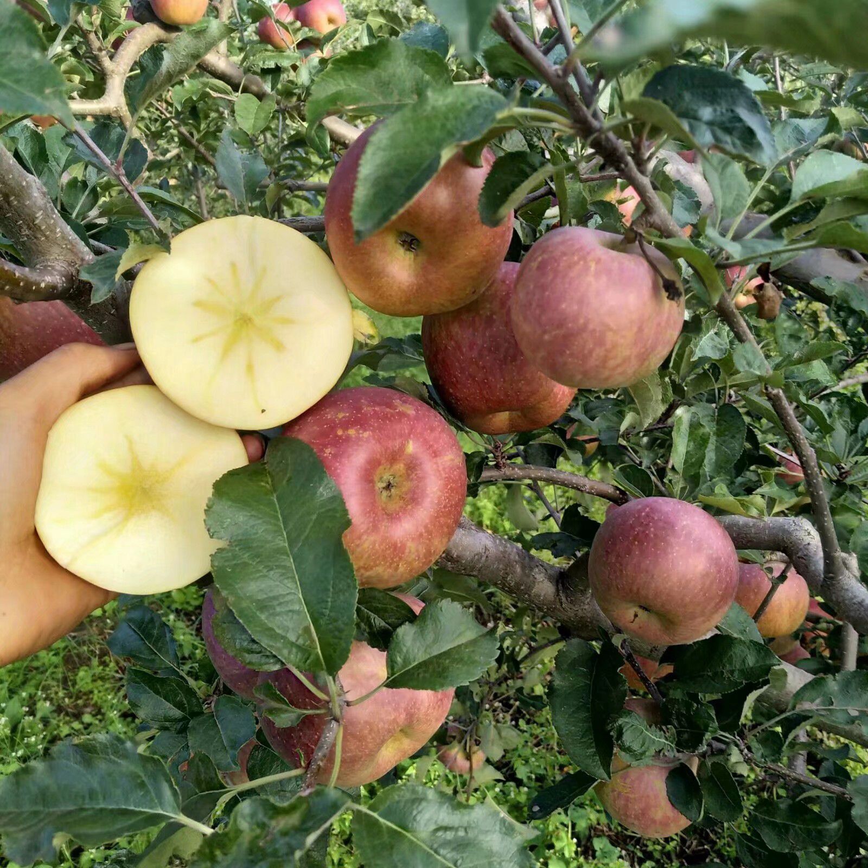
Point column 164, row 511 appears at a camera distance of 380 mm.
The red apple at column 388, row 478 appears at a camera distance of 401 mm.
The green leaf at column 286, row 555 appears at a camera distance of 358 mm.
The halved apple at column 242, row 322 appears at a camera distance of 375 mm.
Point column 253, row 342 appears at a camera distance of 373 mm.
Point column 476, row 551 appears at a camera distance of 525 mm.
